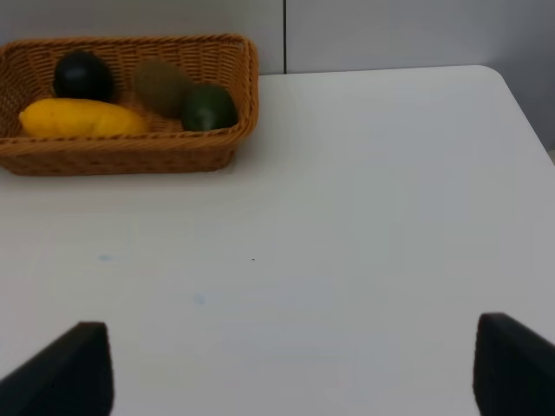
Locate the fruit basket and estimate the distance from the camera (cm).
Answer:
(131,156), 48.5 cm

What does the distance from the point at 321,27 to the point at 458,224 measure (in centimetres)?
28.4

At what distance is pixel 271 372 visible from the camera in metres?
0.367

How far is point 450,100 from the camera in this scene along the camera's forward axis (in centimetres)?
58.6

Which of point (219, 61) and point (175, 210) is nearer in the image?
point (175, 210)

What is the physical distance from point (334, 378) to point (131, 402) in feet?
0.455

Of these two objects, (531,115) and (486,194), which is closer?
(486,194)

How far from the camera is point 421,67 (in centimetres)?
63.8

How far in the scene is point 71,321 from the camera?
1.322ft

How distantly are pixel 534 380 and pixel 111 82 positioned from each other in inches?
22.12

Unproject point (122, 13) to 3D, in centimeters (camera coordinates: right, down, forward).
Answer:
(-17.4, -22.3, 59.4)

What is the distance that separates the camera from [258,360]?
374 millimetres

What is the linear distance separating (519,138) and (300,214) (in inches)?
9.69

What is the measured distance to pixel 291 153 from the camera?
53.4 cm

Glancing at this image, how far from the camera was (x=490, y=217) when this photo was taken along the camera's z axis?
463 mm

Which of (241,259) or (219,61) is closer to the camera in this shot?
(241,259)

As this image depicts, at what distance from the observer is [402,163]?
517 millimetres

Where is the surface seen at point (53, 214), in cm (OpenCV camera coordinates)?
(-20.5, 0.3, 48.4)
